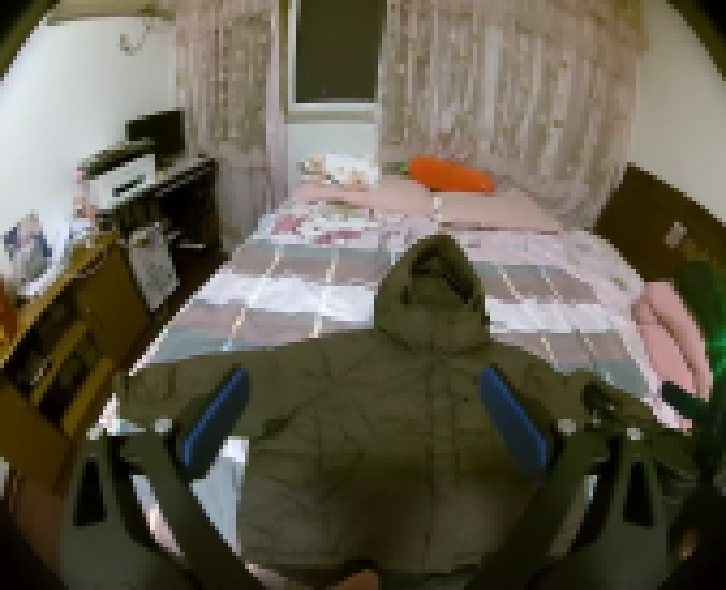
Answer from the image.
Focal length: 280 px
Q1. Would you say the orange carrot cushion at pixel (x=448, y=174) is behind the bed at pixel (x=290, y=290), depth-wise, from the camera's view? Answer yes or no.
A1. Yes.

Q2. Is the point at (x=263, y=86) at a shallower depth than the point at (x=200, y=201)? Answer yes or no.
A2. Yes.

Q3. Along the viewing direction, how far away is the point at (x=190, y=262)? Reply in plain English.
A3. I'd say 5.6 feet.

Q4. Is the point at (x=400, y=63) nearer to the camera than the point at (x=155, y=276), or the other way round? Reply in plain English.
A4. The point at (x=400, y=63), by the look of it.

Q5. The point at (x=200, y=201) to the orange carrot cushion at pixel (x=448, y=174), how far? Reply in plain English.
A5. Just about 5.0 feet.

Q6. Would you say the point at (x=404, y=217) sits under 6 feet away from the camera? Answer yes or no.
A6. Yes.

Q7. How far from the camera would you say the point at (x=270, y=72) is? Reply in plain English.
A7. About 3.8 feet.

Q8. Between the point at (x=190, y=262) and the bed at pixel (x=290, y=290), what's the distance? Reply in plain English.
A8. It comes to 4.6 feet.

